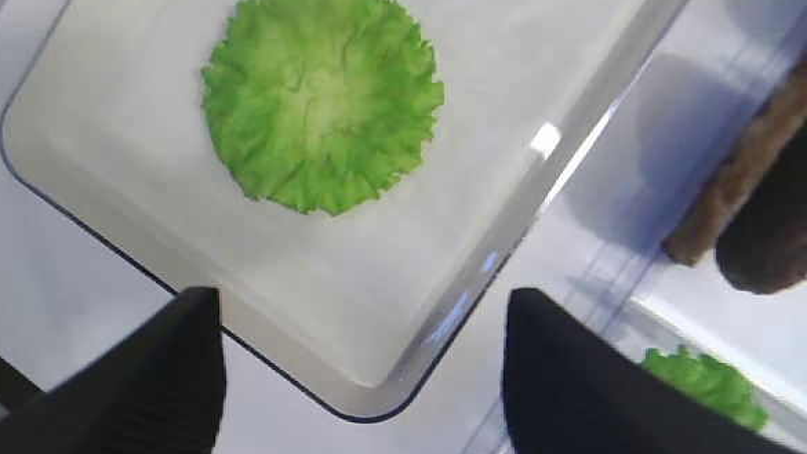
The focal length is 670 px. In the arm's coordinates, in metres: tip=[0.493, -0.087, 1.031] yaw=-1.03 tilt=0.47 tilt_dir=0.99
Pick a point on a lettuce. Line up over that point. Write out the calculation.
Lettuce: pixel (324, 93)
Going straight down, the gripper lands at: (457, 251)
Gap right in the image ≈ -0.061 m
Gap up in the image ≈ 0.077 m
Image right, in the arm's axes = (cos(yaw), sin(yaw)) = (cos(-1.03), sin(-1.03)) = (0.515, -0.857)
Image up, in the arm's axes = (-sin(yaw), cos(yaw)) = (0.857, 0.515)
Move = gap right × image right + gap up × image up = -0.061 × (0.515, -0.857) + 0.077 × (0.857, 0.515) = (0.035, 0.092) m
New position = tip + move = (0.493, -0.087) + (0.035, 0.092) = (0.528, 0.005) m
Distance to move = √(0.035² + 0.092²) = 0.098 m
Already lined up (within 0.02 m)? 0.098 ≥ 0.02, so no
